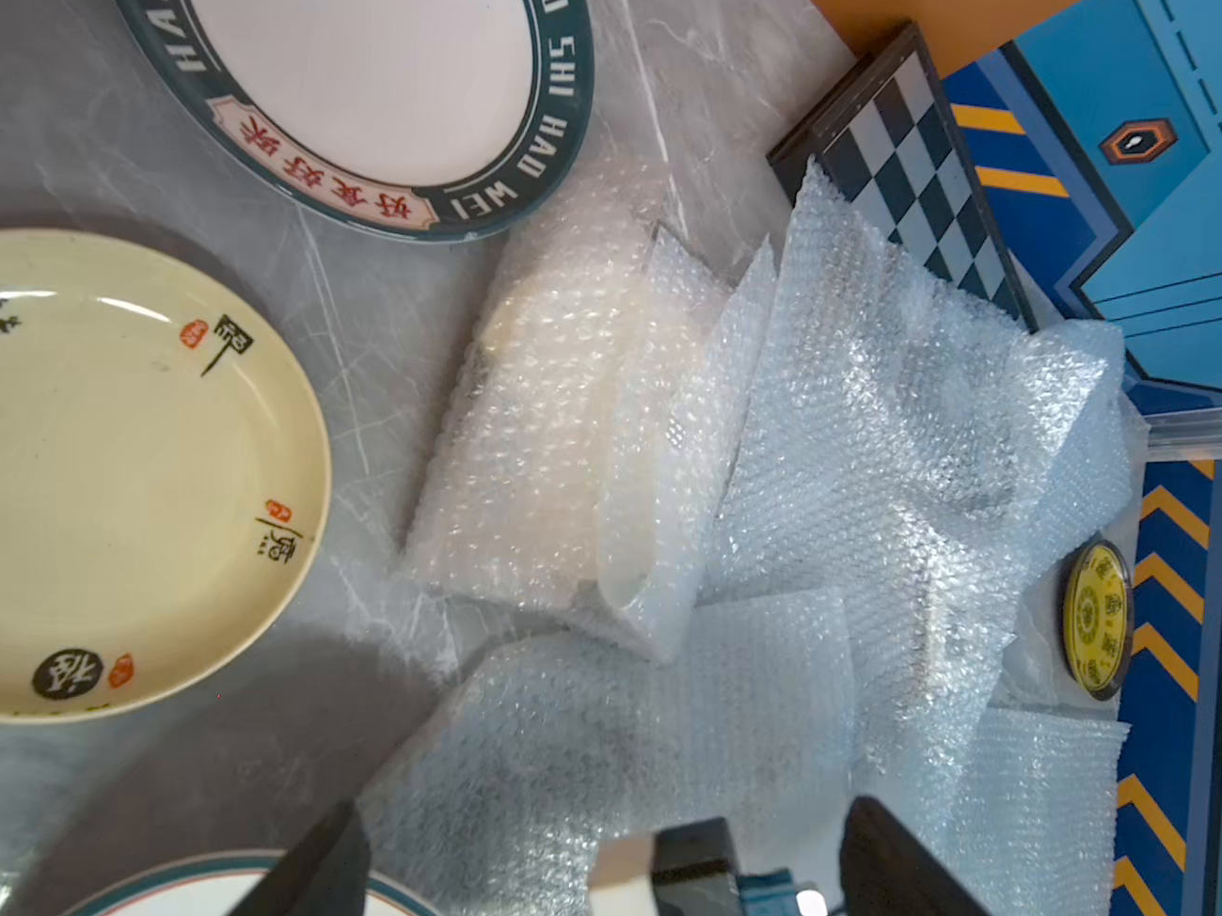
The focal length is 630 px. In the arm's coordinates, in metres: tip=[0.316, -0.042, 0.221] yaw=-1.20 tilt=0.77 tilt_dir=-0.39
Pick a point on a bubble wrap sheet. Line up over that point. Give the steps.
Bubble wrap sheet: at (582, 742)
Spot straight below the gripper: (339, 633)
Error right in the picture ~ 0.119 m
Error up in the picture ~ -0.063 m
Picture right, in the arm's axes = (cos(yaw), sin(yaw)) = (cos(-1.20), sin(-1.20)) = (0.362, -0.932)
Picture up, in the arm's axes = (-sin(yaw), cos(yaw)) = (0.932, 0.362)
Move = error right * picture right + error up * picture up = 0.119 * (0.362, -0.932) + (-0.063) * (0.932, 0.362) = (-0.016, -0.134) m
Target = tip + move = (0.316, -0.042) + (-0.016, -0.134) = (0.300, -0.176) m
Distance to move = sqrt((-0.016)**2 + (-0.134)**2) = 0.135 m
Lined up before the move (within 0.02 m)? 0.135 >= 0.02, so no
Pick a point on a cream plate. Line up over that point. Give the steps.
Cream plate: at (30, 441)
Spot straight below the gripper: (339, 633)
Error right in the picture ~ -0.099 m
Error up in the picture ~ 0.070 m
Picture right, in the arm's axes = (cos(yaw), sin(yaw)) = (cos(-1.20), sin(-1.20)) = (0.362, -0.932)
Picture up, in the arm's axes = (-sin(yaw), cos(yaw)) = (0.932, 0.362)
Move = error right * picture right + error up * picture up = -0.099 * (0.362, -0.932) + 0.070 * (0.932, 0.362) = (0.029, 0.118) m
Target = tip + move = (0.316, -0.042) + (0.029, 0.118) = (0.345, 0.076) m
Distance to move = sqrt(0.029**2 + 0.118**2) = 0.122 m
Lined up before the move (within 0.02 m)? 0.122 >= 0.02, so no
